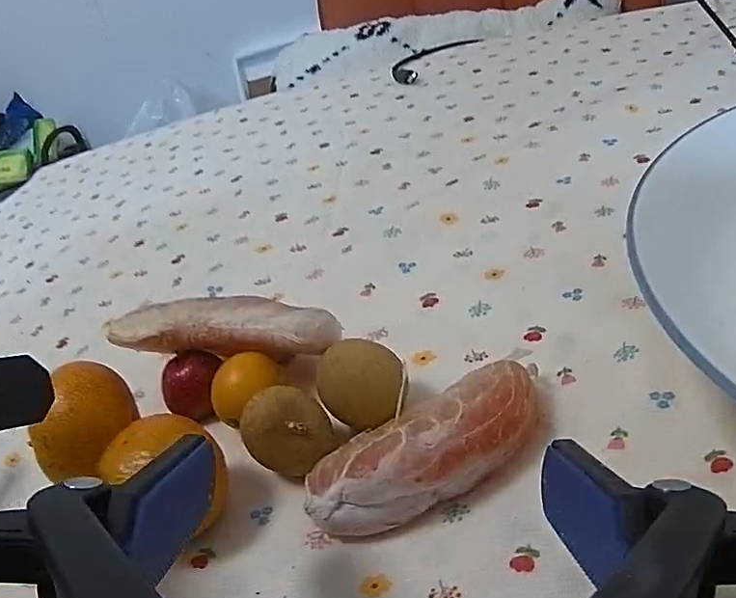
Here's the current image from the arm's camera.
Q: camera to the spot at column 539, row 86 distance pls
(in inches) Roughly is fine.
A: About 16 in.
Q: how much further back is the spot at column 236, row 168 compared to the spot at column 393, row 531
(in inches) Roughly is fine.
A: About 10 in.
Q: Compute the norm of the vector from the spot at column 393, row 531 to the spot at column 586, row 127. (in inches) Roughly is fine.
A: About 9 in.
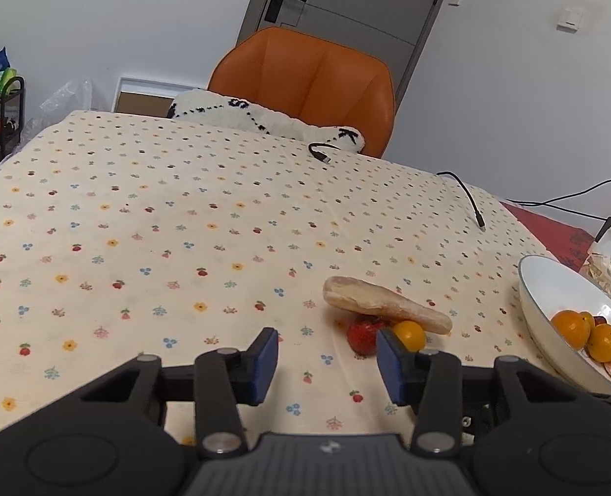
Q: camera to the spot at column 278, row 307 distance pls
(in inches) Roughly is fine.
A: About 9 in.
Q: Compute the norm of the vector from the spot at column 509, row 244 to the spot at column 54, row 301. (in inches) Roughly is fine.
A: About 20 in.
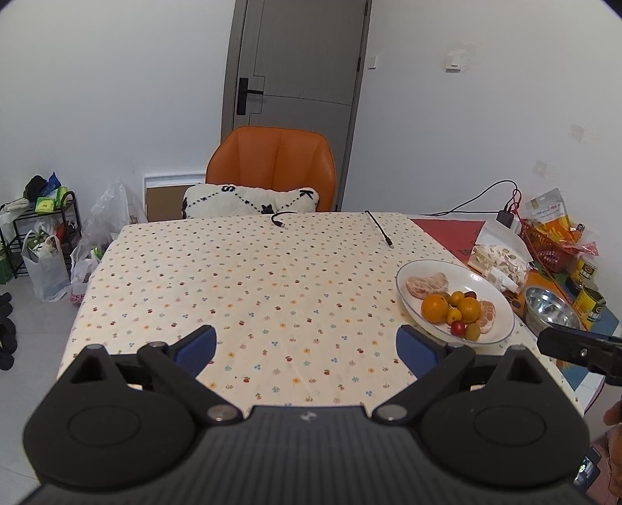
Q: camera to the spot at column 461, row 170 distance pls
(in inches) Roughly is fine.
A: About 43 in.
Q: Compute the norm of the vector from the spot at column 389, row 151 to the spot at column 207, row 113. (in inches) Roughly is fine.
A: About 44 in.
